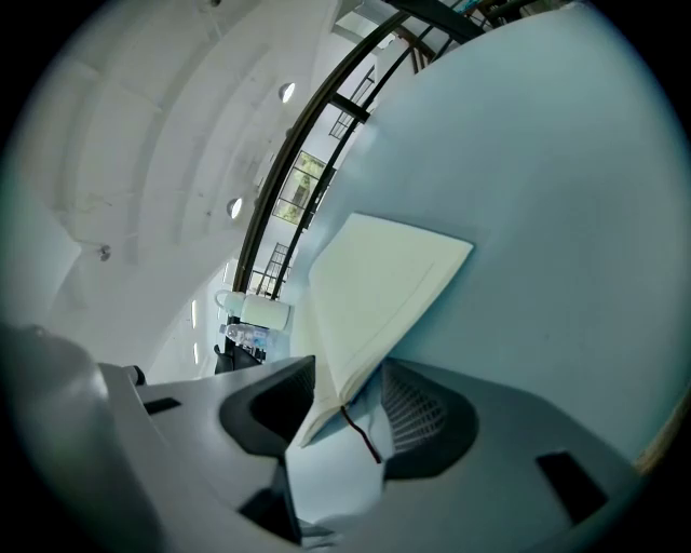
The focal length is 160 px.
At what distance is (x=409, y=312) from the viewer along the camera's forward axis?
0.101 metres

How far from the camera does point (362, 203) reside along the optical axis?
0.255 meters

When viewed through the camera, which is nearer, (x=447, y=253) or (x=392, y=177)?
(x=447, y=253)

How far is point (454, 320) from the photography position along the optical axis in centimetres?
8.0

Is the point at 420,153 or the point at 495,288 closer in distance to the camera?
the point at 495,288

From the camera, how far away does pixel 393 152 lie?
21.9 centimetres

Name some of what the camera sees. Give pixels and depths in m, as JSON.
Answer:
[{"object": "notebook", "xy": [377, 292], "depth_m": 0.136}]

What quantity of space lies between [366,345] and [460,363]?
0.225 ft

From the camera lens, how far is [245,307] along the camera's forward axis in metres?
0.390

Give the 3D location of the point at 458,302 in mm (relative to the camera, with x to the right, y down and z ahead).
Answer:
(63, 16, 81)

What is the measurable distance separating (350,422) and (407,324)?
91 millimetres

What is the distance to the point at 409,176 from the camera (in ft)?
0.535

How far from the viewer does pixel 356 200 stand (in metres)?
0.282

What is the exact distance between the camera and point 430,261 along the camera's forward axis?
0.102 m

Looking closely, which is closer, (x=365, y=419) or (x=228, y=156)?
(x=365, y=419)

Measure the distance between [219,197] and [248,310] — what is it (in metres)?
5.758

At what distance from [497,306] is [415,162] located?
7.00 inches

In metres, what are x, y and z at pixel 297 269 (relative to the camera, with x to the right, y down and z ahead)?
(-0.178, -0.020, 0.563)
